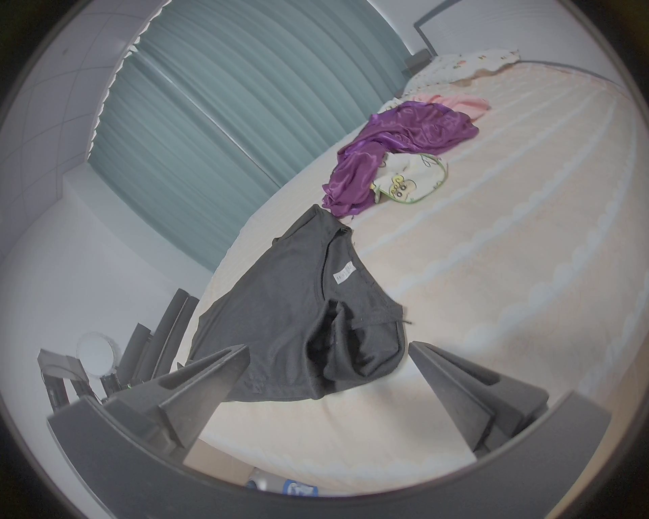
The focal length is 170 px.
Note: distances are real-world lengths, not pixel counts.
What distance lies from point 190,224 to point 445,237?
244.1cm

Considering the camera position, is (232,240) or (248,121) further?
(232,240)

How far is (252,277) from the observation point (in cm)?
42.4

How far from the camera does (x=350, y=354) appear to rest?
142 millimetres

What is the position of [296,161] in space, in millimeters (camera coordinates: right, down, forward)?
(-250, -893, 1455)

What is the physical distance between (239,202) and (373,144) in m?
1.796

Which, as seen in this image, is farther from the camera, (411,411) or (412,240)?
(412,240)

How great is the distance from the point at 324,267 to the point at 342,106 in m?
1.582

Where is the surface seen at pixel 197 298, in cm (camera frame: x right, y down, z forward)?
(-162.6, 49.2, 192.8)

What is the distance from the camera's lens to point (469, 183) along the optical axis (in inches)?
7.00

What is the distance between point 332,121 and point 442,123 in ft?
4.557

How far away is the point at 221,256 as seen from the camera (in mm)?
2159

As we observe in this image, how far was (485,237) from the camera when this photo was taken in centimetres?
13.0

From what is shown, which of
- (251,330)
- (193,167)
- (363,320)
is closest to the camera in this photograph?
(363,320)

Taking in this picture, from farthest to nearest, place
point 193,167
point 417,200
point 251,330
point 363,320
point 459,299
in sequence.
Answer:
point 193,167, point 251,330, point 417,200, point 363,320, point 459,299

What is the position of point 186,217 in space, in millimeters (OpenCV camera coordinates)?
(-1655, -506, 1732)

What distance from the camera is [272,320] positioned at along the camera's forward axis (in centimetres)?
25.4

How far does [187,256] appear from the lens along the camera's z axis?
2073 mm

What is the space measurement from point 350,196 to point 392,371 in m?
0.253

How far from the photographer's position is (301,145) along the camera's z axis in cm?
136.6

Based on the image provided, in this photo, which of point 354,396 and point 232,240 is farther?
point 232,240

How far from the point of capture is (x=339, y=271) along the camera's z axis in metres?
0.231

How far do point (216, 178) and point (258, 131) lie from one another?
2.106 ft
